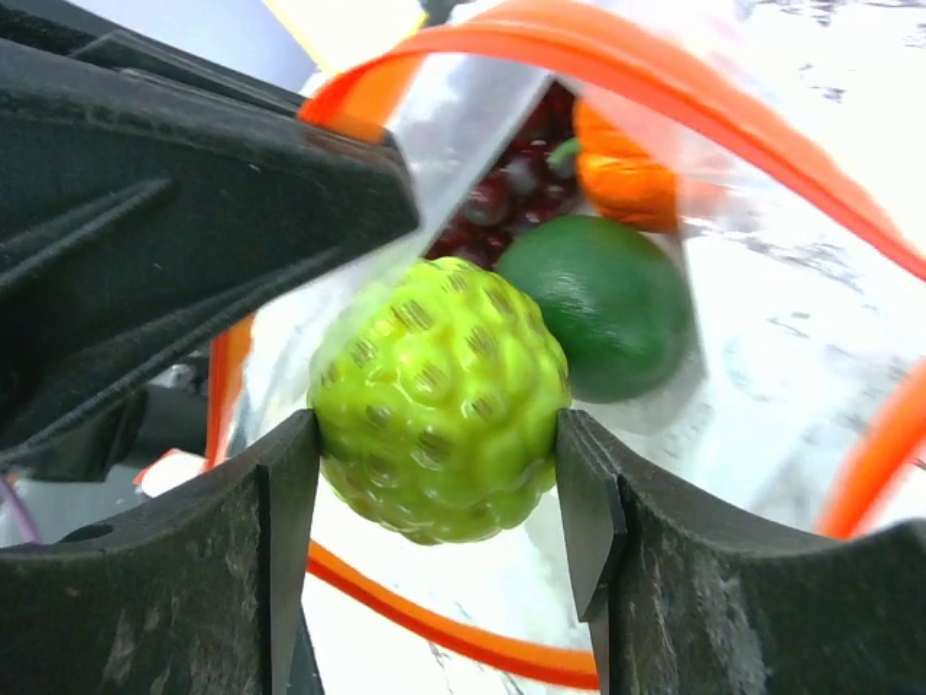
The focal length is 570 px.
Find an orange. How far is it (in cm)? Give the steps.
Position in the image: (622, 174)
Endpoints: (607, 217), (647, 153)
Size in pixels = √((647 - 607)² + (217 - 153)²) = 75 px
True size ≈ 2.7 cm
Distance from the camera = focal length × true size / size in pixels = 570 × 2.7 / 75 = 20.5 cm
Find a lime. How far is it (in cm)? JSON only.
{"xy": [439, 375], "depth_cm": 12.4}
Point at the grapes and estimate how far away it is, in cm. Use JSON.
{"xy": [505, 181], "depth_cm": 24.9}
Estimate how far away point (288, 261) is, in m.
0.09
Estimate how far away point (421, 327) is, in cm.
12.7
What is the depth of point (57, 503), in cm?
61.5
